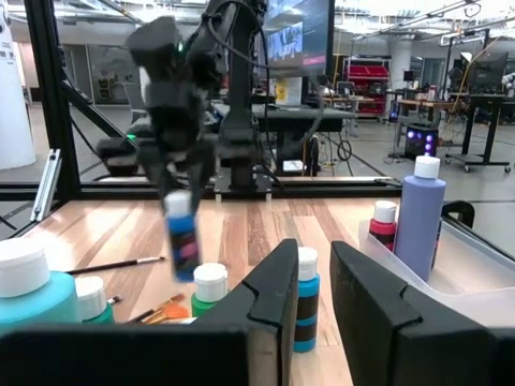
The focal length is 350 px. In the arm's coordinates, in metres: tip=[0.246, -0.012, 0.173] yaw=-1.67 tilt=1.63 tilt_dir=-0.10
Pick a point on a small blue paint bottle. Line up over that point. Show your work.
Small blue paint bottle: at (309, 279)
Spot straight below the gripper: below the image
Gap right in the image ≈ 0.019 m
Gap up in the image ≈ 0.186 m
Image right, in the arm's axes = (cos(yaw), sin(yaw)) = (cos(-1.67), sin(-1.67)) = (-0.099, -0.995)
Image up, in the arm's axes = (-sin(yaw), cos(yaw)) = (0.995, -0.099)
Move = gap right × image right + gap up × image up = 0.019 × (-0.099, -0.995) + 0.186 × (0.995, -0.099) = (0.183, -0.037) m
Goal = tip + move = (0.246, -0.012) + (0.183, -0.037) = (0.429, -0.049) m
Distance to move = √(0.183² + (-0.037)²) = 0.187 m
Lined up already (within 0.02 m)? 0.187 ≥ 0.02, so no
